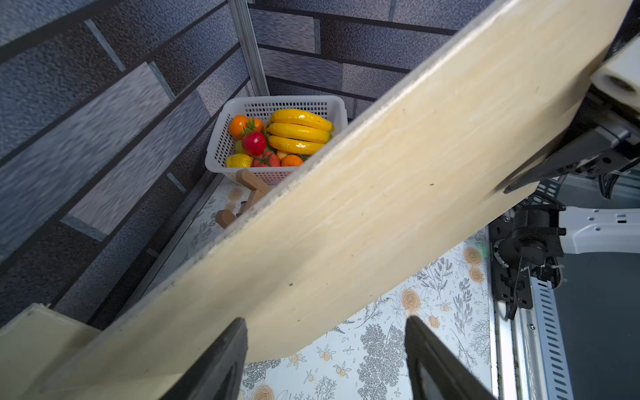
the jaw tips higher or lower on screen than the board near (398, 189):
lower
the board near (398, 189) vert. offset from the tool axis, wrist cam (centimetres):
up: 2.8
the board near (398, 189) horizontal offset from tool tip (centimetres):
right: 4.8
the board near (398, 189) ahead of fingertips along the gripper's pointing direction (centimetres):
6.8
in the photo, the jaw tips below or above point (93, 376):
above
